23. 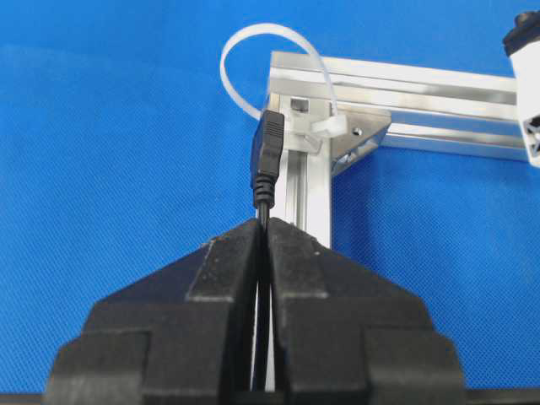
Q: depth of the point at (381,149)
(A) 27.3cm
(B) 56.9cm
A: (A) 27.3cm
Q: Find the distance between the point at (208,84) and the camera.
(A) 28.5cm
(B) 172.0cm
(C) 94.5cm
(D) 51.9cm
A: (A) 28.5cm
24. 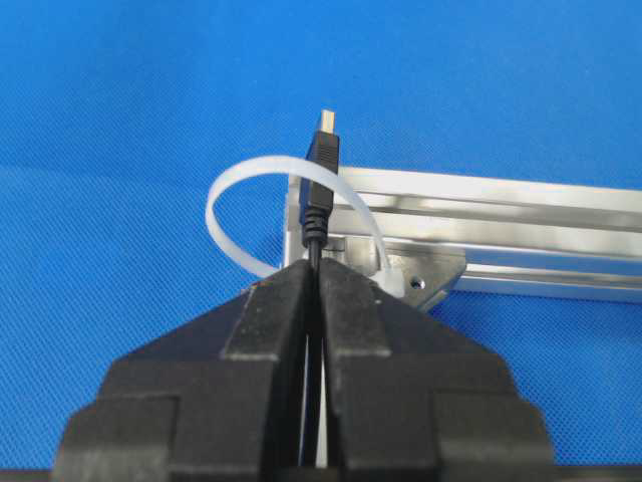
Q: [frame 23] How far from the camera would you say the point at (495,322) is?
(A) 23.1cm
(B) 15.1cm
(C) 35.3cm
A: (A) 23.1cm
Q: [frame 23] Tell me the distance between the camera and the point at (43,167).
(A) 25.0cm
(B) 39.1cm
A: (A) 25.0cm
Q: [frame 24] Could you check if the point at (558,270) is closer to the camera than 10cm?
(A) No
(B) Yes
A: (A) No
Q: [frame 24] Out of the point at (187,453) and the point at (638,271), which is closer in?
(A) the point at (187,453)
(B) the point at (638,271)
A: (A) the point at (187,453)
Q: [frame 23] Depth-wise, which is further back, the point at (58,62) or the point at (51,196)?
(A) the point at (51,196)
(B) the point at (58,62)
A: (B) the point at (58,62)
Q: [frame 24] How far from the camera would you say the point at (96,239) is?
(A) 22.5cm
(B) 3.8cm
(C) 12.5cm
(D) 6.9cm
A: (A) 22.5cm
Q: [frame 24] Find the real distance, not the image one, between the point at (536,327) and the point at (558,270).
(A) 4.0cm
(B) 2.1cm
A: (B) 2.1cm
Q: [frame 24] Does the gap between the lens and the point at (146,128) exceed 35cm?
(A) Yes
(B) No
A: (B) No
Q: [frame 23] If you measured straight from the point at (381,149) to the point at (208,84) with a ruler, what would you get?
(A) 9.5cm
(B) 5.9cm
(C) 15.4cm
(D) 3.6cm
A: (A) 9.5cm
